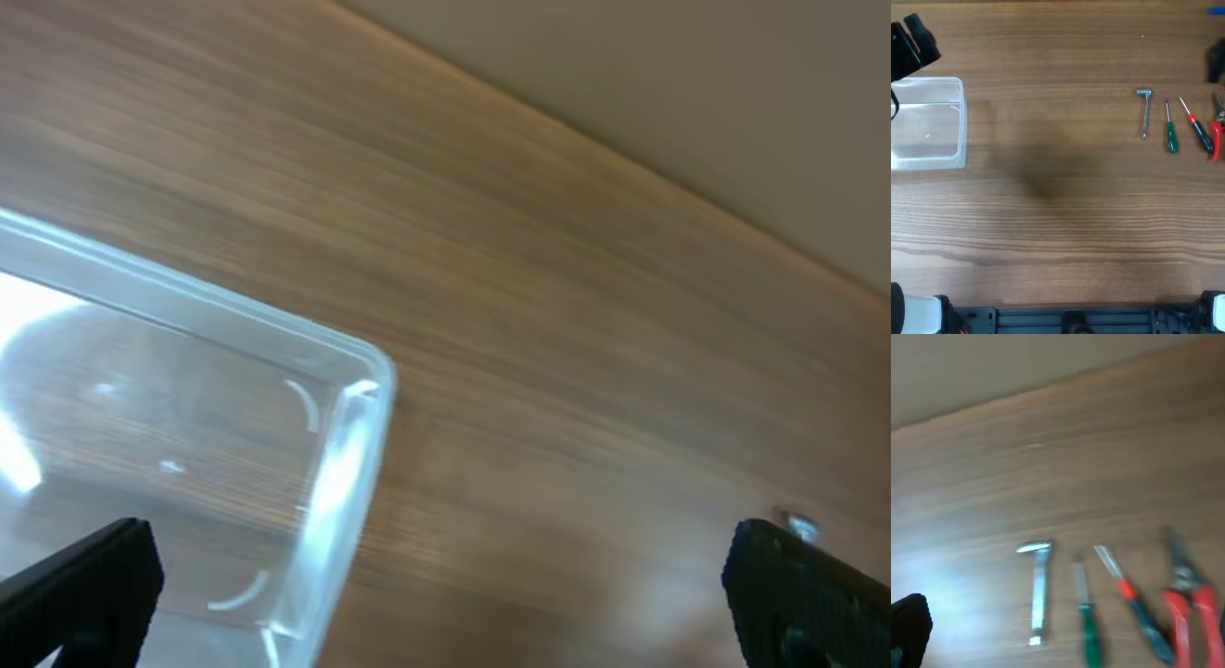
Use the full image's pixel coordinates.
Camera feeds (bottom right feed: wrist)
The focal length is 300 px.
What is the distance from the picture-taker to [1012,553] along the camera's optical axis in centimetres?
41.2

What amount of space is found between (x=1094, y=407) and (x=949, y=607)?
34.9 cm

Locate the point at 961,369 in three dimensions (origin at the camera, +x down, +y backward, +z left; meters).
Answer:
(-0.195, -0.452, 0.143)

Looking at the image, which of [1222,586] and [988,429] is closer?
[1222,586]

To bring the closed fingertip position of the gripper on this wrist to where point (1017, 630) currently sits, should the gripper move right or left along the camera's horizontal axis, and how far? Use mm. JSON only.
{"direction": "left", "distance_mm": 55}

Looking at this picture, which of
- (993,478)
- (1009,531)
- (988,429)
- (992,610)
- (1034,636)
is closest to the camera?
(1034,636)

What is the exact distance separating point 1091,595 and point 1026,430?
0.265 m

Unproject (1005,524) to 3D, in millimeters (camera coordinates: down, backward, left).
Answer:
(33, -429, 73)

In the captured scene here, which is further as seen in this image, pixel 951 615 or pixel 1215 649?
pixel 951 615

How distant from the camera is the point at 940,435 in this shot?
517mm

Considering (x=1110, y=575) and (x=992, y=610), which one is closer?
(x=1110, y=575)

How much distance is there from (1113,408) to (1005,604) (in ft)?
1.025

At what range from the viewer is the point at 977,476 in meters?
0.469

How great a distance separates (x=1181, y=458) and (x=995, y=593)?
0.303 metres

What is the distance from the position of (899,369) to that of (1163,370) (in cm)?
38.3

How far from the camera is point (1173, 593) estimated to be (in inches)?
12.94

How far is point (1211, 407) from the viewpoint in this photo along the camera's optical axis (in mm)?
398

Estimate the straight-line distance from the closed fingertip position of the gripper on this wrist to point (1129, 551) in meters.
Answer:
0.288

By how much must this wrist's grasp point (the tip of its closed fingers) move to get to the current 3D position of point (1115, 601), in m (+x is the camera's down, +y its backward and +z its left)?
(0.085, -0.260, -0.064)

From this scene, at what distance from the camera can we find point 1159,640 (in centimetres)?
31.1

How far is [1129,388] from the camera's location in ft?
1.454

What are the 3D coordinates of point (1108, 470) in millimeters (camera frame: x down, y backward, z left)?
(-41, -411, -70)

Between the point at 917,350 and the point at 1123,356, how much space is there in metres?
0.294

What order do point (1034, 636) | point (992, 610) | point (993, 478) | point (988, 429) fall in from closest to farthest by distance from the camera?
point (1034, 636) < point (992, 610) < point (993, 478) < point (988, 429)

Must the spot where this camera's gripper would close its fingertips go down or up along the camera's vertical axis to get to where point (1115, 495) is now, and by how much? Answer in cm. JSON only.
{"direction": "up", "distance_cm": 4.3}

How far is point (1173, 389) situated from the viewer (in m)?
0.422

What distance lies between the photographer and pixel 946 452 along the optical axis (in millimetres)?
502
